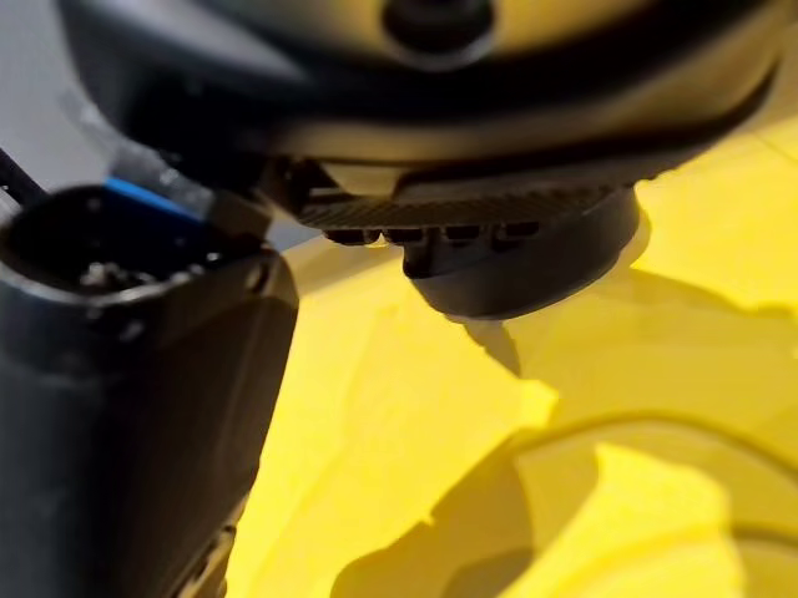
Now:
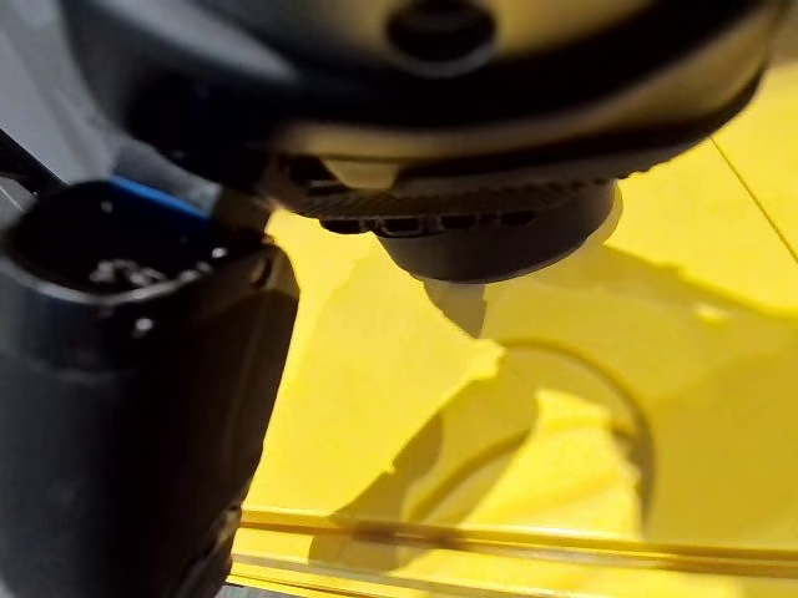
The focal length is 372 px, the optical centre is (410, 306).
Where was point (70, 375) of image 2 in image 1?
on the gripper
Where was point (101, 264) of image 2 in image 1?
on the gripper
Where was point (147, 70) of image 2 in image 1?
on the gripper
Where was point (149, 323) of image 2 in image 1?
on the gripper
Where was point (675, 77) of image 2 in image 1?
on the gripper
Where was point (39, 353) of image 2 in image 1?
on the gripper
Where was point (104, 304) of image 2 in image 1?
on the gripper
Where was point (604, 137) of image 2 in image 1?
on the gripper
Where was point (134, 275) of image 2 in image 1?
on the gripper
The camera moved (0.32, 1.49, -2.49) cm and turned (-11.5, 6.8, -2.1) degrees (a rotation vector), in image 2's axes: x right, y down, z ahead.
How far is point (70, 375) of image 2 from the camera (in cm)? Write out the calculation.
In image 1: it moves with the camera, so can't triangulate
Estimated depth: about 4.0 cm
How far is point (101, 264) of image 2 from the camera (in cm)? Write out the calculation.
In image 1: it moves with the camera, so can't triangulate
Estimated depth: about 4.4 cm
